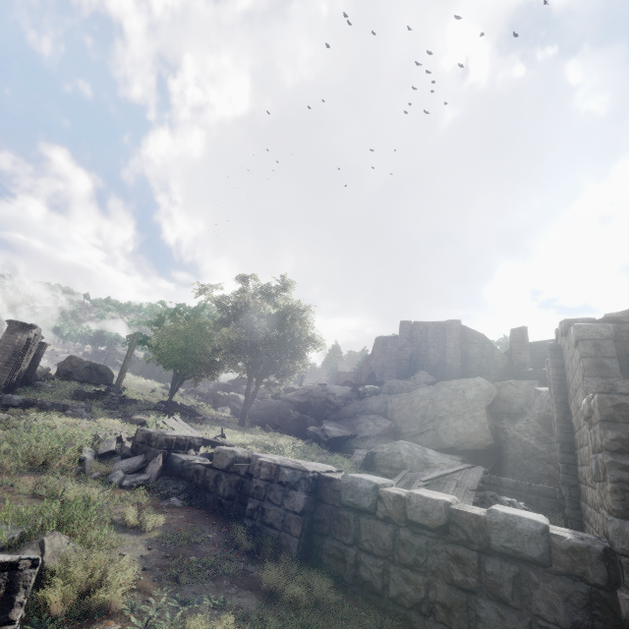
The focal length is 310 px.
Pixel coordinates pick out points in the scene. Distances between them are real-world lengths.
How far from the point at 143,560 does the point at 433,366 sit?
2980 cm

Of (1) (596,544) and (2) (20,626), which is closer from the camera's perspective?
(2) (20,626)

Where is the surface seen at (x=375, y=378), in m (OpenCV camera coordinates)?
(10.64, 11.15, 54.47)

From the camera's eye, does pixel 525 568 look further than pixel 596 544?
Yes

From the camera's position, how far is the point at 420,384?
1102 inches

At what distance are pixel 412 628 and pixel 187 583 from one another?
121 inches

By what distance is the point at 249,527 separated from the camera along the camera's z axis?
228 inches

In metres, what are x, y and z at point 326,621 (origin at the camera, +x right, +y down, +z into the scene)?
(0.15, 3.72, 3.80)

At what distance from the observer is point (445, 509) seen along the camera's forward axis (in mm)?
4527

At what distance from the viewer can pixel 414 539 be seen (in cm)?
464

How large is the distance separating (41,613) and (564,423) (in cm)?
1398

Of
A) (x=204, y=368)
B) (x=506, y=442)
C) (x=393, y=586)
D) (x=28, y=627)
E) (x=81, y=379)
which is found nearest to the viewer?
(x=28, y=627)

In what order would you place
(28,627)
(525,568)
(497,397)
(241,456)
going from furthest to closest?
(497,397) → (241,456) → (525,568) → (28,627)

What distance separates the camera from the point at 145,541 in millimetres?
4977

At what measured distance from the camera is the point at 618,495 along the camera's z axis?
3473mm

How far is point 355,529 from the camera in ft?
16.8

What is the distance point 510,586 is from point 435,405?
21920 mm

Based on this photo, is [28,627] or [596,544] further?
[596,544]

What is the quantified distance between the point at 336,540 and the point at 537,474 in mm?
17741

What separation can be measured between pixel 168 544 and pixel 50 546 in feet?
5.40

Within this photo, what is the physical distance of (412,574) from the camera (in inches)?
177

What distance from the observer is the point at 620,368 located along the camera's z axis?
7.29 m

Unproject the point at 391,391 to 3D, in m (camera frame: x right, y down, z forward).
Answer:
(7.14, 7.14, 29.12)
